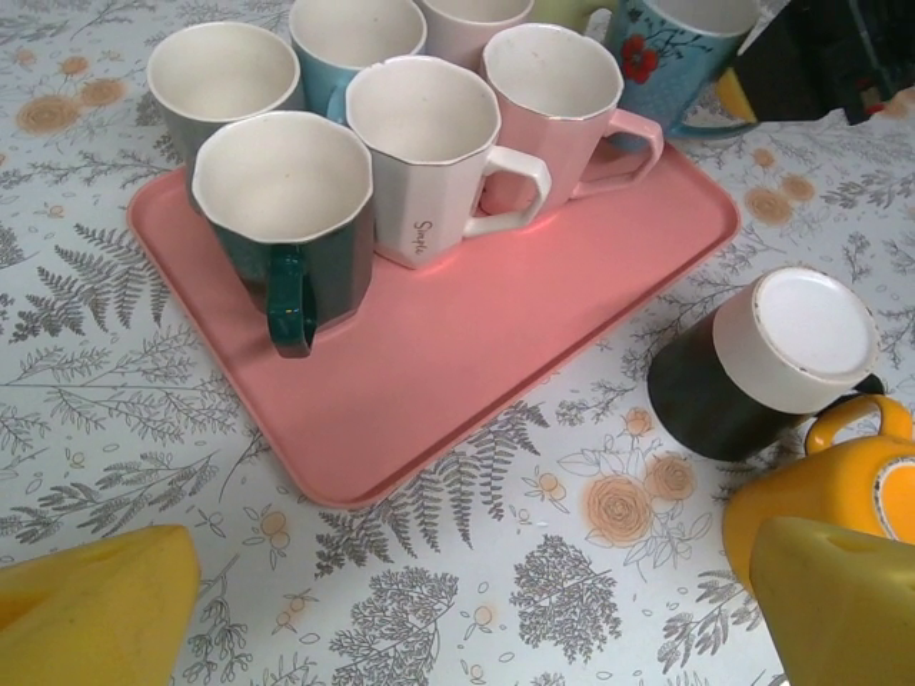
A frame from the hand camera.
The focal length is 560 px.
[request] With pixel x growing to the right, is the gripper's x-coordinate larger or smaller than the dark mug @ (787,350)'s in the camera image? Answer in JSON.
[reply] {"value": "smaller"}
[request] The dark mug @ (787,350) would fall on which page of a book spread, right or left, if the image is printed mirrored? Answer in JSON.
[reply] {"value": "left"}
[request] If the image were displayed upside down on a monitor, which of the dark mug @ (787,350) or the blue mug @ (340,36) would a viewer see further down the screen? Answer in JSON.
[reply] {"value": "the blue mug"}
